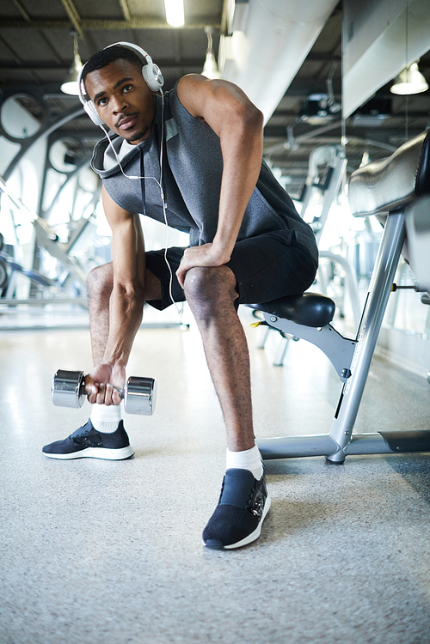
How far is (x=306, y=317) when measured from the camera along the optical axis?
1181mm

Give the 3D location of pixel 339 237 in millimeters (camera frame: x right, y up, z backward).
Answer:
(1275, 869, -4691)

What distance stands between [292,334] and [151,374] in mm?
1478

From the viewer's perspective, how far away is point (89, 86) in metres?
1.14

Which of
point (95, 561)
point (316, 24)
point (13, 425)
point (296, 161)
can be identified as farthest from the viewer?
point (296, 161)

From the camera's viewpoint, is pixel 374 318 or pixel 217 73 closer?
pixel 374 318

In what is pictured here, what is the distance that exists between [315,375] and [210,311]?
176cm

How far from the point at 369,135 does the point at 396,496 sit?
2978mm

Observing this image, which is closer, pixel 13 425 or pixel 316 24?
pixel 13 425

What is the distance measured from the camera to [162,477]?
1246 millimetres

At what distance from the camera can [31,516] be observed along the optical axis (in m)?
1.04

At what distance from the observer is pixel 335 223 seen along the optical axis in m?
5.29

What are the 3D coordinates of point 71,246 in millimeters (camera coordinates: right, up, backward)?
(-1790, 951, -5715)

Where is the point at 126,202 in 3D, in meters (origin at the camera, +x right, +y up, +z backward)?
(-0.25, 0.34, -1.29)

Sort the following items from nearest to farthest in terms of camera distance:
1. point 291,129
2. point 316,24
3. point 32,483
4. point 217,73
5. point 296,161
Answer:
point 32,483
point 316,24
point 217,73
point 291,129
point 296,161

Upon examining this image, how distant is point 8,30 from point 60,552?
6052 millimetres

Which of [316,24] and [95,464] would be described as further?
[316,24]

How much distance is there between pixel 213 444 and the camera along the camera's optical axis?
4.96 feet

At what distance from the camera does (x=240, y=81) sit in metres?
4.05

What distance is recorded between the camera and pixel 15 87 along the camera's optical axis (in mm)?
6043

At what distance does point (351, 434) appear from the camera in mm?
1296

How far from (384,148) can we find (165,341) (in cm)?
231

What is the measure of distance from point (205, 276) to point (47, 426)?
110 cm
